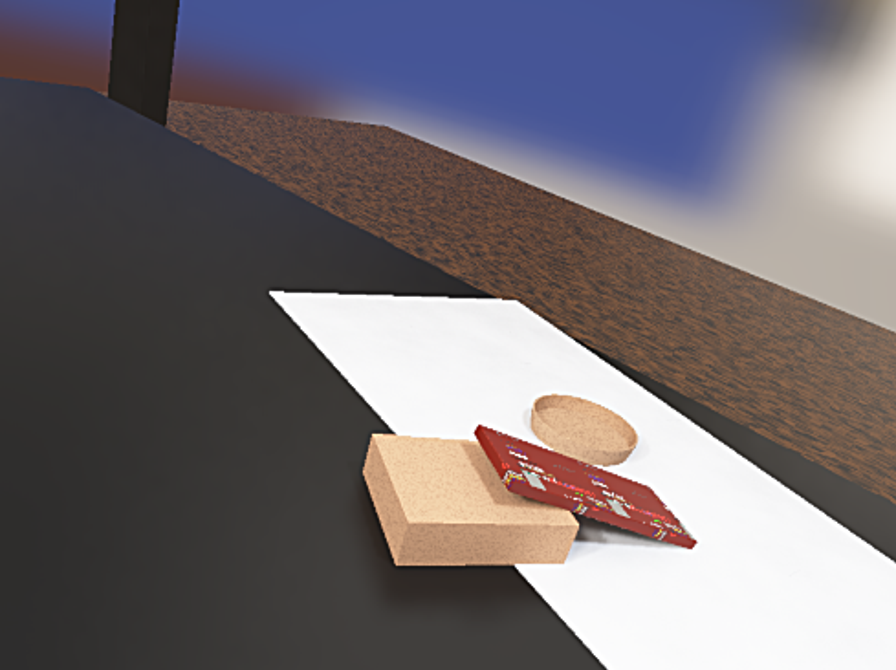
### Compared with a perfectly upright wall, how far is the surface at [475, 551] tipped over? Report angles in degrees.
about 0 deg

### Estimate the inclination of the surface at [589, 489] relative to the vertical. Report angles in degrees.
about 74 deg

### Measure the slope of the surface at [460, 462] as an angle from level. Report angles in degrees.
about 0 deg

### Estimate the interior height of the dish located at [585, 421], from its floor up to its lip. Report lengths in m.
about 0.01 meters

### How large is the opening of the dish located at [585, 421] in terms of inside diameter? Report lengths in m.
about 0.07 meters

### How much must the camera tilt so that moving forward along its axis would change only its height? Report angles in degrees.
about 69 deg

